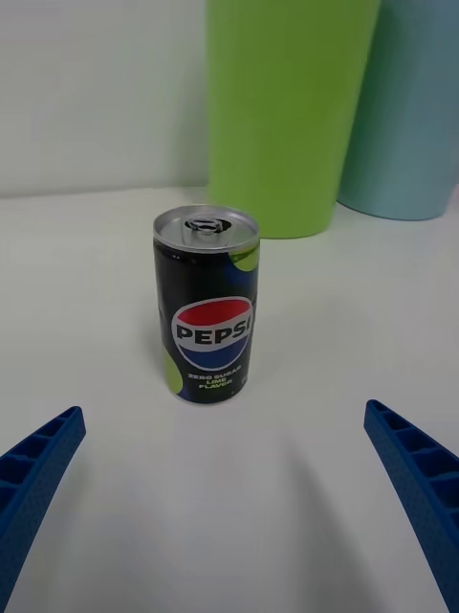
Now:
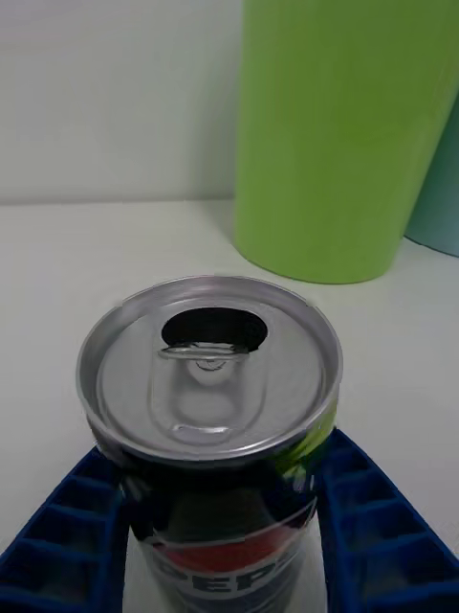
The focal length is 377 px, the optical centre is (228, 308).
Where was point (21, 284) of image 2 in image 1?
[55, 250]
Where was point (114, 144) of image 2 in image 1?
[110, 143]
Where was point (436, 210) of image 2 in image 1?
[360, 182]
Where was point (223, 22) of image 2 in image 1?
[191, 46]
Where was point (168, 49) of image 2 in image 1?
[150, 68]
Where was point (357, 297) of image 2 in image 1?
[300, 245]
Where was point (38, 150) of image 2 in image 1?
[51, 151]
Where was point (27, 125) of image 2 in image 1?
[41, 132]
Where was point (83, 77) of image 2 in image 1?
[85, 92]
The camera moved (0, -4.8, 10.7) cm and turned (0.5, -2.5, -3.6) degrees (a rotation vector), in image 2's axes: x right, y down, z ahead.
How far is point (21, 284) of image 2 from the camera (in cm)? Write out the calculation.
In image 1: (55, 250)
Lens distortion: small
Without the rotation = (55, 250) rotated by (-0.5, 2.5, 3.6) degrees = (79, 244)
Shift in x = 79 - 21 = 58 px
Pixels from centre = 79 - 228 = -149 px
Depth = (focal length * move right - pixels from centre * move ahead) / shift = (377 * 0 - (-149) * 10.7) / 58 = (0 - (-1594.3)) / 58 = 1594.3 / 58 = 27.5 cm
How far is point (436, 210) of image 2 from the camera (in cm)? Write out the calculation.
In image 1: (360, 182)
Lens distortion: small
Without the rotation = (360, 182) rotated by (-0.5, 2.5, 3.6) degrees = (386, 193)
Shift in x = 386 - 436 = -50 px
Pixels from centre = 386 - 228 = 158 px
Depth = (focal length * move right - pixels from centre * move ahead) / shift = (377 * 0 - 158 * 10.7) / (-50) = (0 - 1690.6) / (-50) = -1690.6 / (-50) = 33.8 cm
